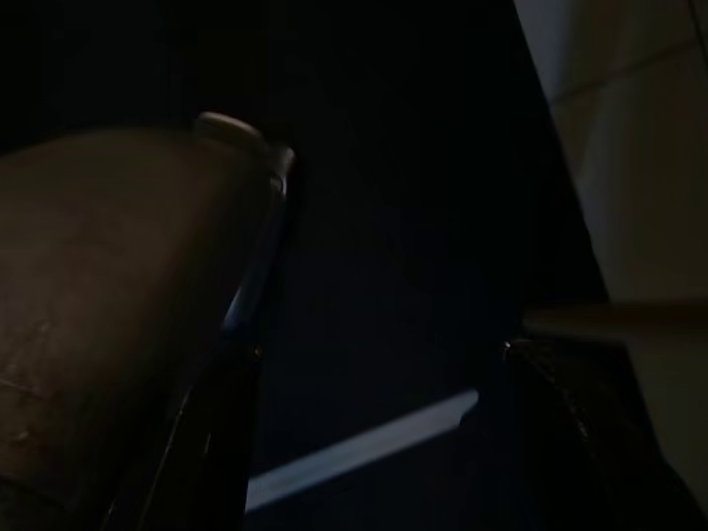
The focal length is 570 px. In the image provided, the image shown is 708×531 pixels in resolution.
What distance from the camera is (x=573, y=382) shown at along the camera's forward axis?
0.087 m

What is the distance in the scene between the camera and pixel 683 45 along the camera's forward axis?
87.5 centimetres

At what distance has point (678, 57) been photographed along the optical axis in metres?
0.878

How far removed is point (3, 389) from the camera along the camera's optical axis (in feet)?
0.281

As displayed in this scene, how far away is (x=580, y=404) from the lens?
0.082 m

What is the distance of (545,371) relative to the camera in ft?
0.297

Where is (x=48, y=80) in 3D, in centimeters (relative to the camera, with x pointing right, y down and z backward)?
(-30.6, -18.5, -54.6)

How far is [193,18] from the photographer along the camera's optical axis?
1.803ft

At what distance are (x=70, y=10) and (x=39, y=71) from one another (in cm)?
6.8

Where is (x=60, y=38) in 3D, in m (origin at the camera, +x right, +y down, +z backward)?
(-0.291, -0.225, -0.541)

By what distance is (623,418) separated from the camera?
0.264ft

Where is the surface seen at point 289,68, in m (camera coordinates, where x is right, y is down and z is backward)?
(-0.066, -0.200, -0.567)

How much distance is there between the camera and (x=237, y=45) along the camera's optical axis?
0.558m
